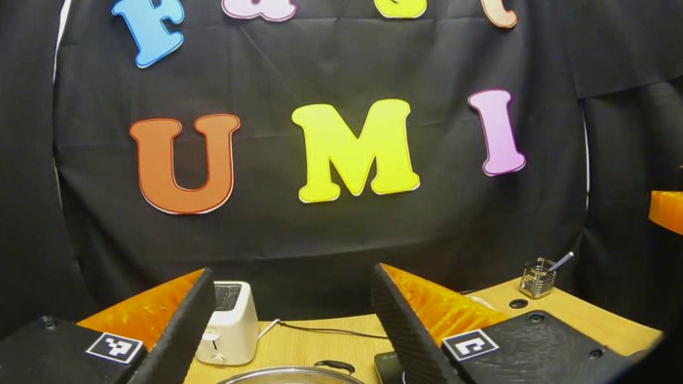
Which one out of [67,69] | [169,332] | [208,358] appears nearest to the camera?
[169,332]

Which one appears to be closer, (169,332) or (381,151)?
(169,332)

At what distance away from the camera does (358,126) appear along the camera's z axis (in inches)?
33.10

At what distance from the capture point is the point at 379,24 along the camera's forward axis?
0.80m

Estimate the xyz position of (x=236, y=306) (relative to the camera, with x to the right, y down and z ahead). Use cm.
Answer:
(-18.9, 25.8, 54.1)

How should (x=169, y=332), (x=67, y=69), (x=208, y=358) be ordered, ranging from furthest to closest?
(x=67, y=69)
(x=208, y=358)
(x=169, y=332)

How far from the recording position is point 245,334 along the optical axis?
51.6 centimetres

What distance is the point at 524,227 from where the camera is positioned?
2.854 feet

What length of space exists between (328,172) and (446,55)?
54.9 centimetres

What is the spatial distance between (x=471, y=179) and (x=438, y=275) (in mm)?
334

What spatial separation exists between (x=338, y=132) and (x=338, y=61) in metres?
0.23

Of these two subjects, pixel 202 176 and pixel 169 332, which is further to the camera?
pixel 202 176

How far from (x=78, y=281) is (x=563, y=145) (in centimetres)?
152.3

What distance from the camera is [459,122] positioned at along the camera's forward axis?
0.86 m

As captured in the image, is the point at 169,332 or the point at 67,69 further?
the point at 67,69

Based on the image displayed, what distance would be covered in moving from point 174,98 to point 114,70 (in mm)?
238

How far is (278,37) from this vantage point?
2.504 feet

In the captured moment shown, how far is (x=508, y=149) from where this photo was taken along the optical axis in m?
0.86

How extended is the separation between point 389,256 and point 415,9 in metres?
0.86

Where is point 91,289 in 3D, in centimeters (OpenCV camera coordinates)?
(-70.5, 37.8, 66.2)

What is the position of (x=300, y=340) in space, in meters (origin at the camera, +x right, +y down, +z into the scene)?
(-0.078, 0.392, 0.640)

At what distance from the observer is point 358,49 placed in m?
0.81

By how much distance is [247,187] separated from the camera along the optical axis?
77.6 cm
